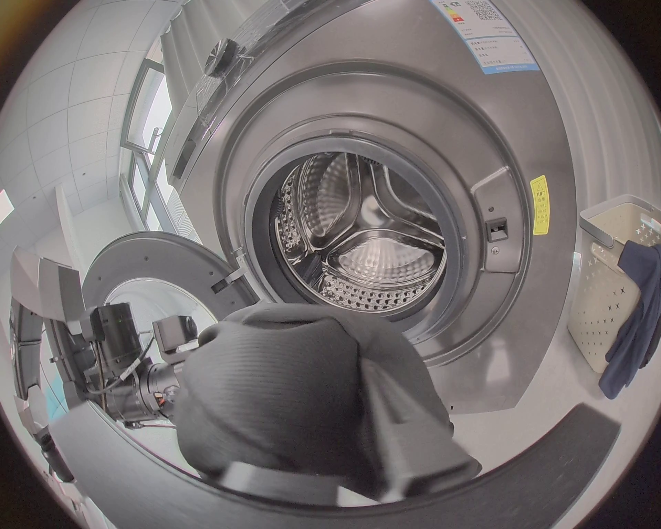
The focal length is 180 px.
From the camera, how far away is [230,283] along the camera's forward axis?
0.976 ft

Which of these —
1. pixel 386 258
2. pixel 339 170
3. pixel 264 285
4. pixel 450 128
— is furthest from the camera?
pixel 386 258

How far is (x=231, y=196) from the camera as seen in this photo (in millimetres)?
252

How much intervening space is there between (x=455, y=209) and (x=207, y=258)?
36.4cm

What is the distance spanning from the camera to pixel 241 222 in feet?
0.86

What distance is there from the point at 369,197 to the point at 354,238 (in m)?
0.13

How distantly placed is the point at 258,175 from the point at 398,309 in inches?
12.15

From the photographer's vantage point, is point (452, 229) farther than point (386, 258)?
No

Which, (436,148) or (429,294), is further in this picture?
(429,294)

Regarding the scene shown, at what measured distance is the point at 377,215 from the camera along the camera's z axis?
454 millimetres

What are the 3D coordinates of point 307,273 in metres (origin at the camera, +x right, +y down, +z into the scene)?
(-0.064, 0.027, 0.494)

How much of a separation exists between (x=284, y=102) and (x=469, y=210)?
0.717 feet

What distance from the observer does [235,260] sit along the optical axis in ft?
1.09

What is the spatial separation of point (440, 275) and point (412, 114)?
209 mm

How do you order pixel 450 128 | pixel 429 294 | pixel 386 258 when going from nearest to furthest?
pixel 450 128
pixel 429 294
pixel 386 258

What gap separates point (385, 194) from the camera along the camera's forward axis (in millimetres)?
409

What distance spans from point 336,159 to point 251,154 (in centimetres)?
30.2

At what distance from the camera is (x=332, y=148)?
15.6 centimetres

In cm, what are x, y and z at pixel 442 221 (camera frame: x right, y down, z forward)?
(10.6, -4.0, 15.0)

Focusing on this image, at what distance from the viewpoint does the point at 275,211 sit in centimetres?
28.9

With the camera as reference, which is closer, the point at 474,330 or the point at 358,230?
the point at 474,330

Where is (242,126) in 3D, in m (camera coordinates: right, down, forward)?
(-0.113, -0.177, 0.179)

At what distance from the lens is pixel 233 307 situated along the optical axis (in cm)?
29.9
